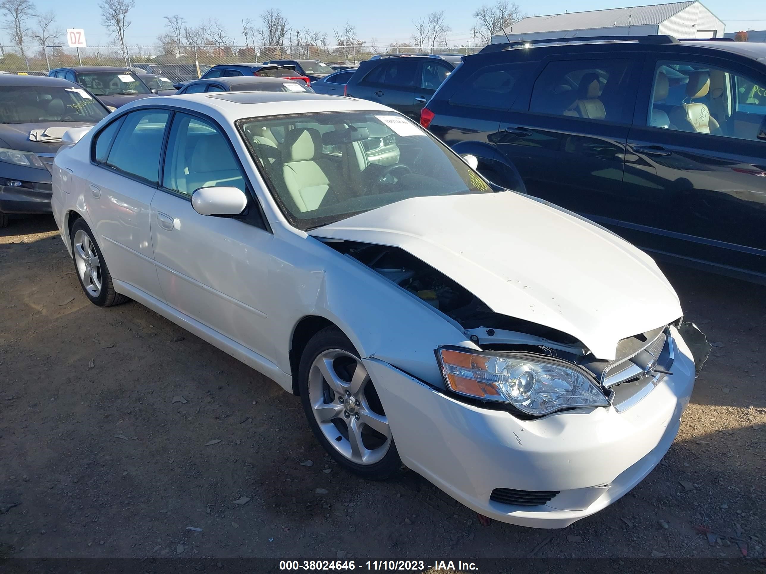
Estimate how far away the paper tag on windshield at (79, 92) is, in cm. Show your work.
Edges: (66, 88), (91, 98)
Actual span ~ 36.7 cm
Apparent span = sqrt((91 - 66)**2 + (98 - 88)**2) = 27 px
Focal length ~ 610 px
Distance = focal length * actual span / apparent span = 610 * 36.7 / 27 = 829.1 cm
